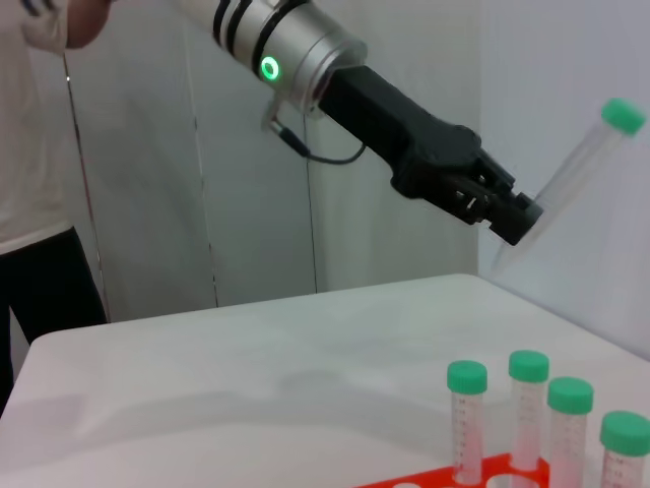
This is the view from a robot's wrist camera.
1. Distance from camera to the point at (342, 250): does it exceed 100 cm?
yes
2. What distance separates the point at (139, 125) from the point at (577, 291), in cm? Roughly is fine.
149
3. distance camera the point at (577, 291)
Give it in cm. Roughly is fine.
73
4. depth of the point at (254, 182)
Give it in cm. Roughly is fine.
196
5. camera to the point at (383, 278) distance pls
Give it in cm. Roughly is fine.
144
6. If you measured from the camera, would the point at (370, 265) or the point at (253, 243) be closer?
point at (370, 265)
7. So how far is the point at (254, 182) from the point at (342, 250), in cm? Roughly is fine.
43
